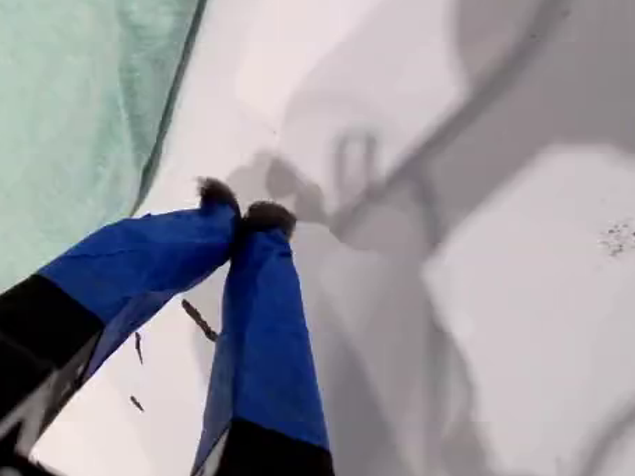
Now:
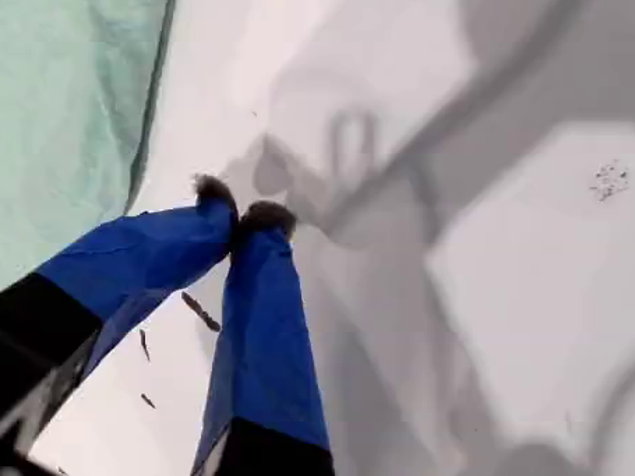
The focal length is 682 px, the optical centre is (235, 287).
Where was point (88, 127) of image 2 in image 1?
[101, 126]
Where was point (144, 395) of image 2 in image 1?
[133, 398]
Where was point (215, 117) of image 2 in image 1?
[233, 131]
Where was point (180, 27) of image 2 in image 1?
[206, 37]
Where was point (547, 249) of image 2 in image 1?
[553, 296]
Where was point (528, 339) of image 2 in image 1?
[526, 381]
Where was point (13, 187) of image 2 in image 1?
[16, 177]
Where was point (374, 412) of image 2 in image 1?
[367, 436]
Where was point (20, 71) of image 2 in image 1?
[34, 62]
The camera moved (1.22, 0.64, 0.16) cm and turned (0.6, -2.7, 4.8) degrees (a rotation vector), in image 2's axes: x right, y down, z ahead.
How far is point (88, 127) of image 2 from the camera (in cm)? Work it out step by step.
Match in image 1: (101, 126)
Lens distortion: small
Without the rotation = (101, 126) rotated by (-0.6, 2.7, -4.8) degrees = (122, 145)
Shift in x = 122 - 88 = 34 px
Pixels from centre = 122 - 235 = -113 px
Depth = (focal length * move right - pixels from centre * move ahead) / shift = (682 * 1.22 - (-113) * 0.16) / 34 = (832.04 - (-18.08)) / 34 = 850.12 / 34 = 25.0 cm
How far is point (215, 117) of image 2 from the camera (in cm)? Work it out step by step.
Match in image 1: (233, 131)
Lens distortion: small
Without the rotation = (233, 131) rotated by (-0.6, 2.7, -4.8) degrees = (252, 138)
Shift in x = 252 - 215 = 37 px
Pixels from centre = 252 - 235 = 17 px
Depth = (focal length * move right - pixels from centre * move ahead) / shift = (682 * 1.22 - 17 * 0.16) / 37 = (832.04 - 2.72) / 37 = 829.32 / 37 = 22.4 cm
